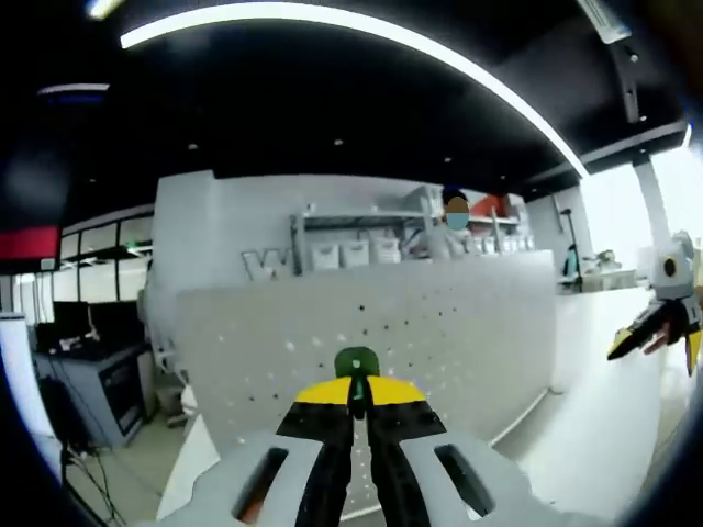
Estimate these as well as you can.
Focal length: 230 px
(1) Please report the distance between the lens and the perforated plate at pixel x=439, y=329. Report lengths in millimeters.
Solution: about 272 mm
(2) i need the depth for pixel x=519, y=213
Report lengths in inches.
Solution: about 143.9 in
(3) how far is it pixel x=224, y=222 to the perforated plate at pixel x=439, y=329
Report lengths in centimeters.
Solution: about 270.4 cm
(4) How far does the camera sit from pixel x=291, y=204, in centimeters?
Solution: about 265.3 cm
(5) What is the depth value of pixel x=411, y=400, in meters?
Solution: about 0.078 m
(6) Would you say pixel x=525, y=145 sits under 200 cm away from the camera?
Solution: no
